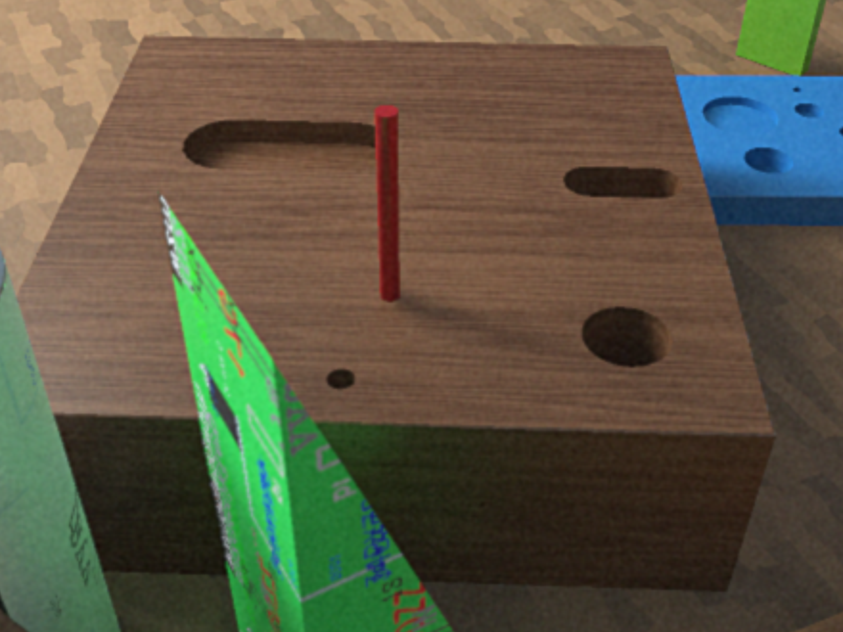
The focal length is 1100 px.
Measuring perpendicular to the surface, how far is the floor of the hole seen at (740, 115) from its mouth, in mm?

4 millimetres.

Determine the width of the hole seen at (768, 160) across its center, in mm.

20 millimetres.

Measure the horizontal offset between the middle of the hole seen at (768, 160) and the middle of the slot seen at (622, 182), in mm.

118 millimetres.

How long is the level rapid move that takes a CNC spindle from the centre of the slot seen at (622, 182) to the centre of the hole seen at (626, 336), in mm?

72 millimetres.

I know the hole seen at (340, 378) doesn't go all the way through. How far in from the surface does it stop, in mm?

6 millimetres.

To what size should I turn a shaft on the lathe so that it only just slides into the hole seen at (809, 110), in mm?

12 millimetres.

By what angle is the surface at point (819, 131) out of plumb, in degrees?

90°.

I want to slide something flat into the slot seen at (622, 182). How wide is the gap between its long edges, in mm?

17 millimetres.

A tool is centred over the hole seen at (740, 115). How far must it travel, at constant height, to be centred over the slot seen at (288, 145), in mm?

207 millimetres.

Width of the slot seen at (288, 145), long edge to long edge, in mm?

30 millimetres.

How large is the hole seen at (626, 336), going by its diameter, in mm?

24 millimetres.

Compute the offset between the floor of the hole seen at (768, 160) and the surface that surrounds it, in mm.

9 millimetres.

